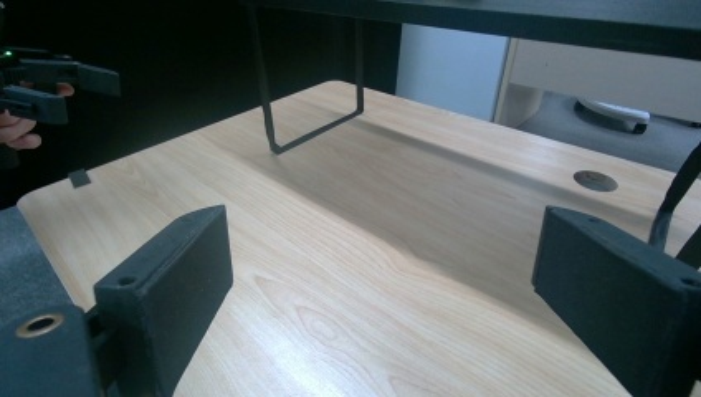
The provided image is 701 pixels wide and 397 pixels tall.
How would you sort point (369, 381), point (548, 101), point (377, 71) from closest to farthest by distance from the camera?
point (369, 381) → point (377, 71) → point (548, 101)

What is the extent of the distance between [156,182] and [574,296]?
626mm

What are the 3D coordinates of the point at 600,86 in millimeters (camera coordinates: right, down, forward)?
(1010, -455, 1441)

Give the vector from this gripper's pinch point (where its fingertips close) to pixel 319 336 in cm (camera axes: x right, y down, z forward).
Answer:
(-3.8, 12.5, 23.4)

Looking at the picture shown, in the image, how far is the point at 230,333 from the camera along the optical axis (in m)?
0.352

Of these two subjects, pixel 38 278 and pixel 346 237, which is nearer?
pixel 346 237

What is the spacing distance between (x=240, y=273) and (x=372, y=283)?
0.503ft

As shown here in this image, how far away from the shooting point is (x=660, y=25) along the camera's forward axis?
212 mm

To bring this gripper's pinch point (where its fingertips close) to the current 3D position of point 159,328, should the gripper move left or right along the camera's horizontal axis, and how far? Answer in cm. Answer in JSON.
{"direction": "left", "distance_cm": 4.4}

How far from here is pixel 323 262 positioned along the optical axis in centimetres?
42.8

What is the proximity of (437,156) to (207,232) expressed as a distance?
0.580 meters

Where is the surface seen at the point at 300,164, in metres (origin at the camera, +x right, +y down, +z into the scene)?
(-0.086, -0.060, 0.620)

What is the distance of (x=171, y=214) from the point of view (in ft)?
1.693

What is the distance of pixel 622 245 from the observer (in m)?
0.075

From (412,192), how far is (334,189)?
0.118m

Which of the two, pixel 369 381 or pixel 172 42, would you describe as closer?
pixel 369 381

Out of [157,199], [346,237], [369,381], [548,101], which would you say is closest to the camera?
[369,381]

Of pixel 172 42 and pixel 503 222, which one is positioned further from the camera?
pixel 172 42

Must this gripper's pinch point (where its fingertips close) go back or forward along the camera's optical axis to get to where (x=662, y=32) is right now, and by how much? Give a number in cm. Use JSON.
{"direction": "forward", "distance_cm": 9.9}

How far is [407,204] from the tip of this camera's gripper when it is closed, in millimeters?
411

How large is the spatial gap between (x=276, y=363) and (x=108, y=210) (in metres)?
0.375

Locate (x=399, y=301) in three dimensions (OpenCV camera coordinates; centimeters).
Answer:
(5.1, 10.7, 37.8)

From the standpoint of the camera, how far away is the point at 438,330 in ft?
1.141

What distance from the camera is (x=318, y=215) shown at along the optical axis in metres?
0.503

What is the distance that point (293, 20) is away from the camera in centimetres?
137.0

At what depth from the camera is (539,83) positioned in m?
1.605

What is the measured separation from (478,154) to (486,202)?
144 mm
